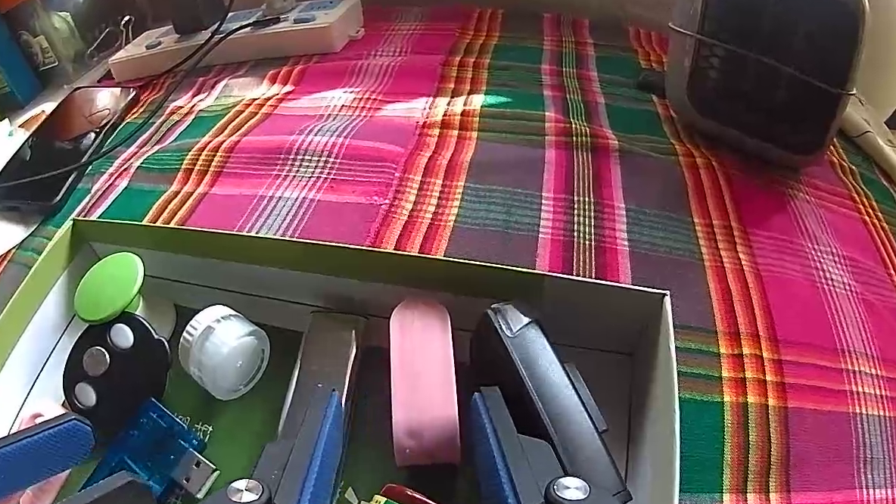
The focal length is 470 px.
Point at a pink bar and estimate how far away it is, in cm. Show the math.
Pixel: (424, 390)
Edges: (390, 383), (456, 379)
Apparent size = √((456 - 390)² + (383 - 379)²) = 66 px
Actual size ≈ 1.8 cm
Distance from the camera = focal length · actual size / apparent size = 470 · 1.8 / 66 = 12.8 cm
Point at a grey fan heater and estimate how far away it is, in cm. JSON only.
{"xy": [765, 42], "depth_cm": 16.3}
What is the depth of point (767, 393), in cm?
12.9
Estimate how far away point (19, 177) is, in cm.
24.1
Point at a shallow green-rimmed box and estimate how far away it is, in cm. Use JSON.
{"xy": [651, 375], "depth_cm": 12.0}
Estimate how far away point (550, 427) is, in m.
0.108
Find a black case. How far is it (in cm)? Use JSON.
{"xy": [546, 383], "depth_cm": 11.6}
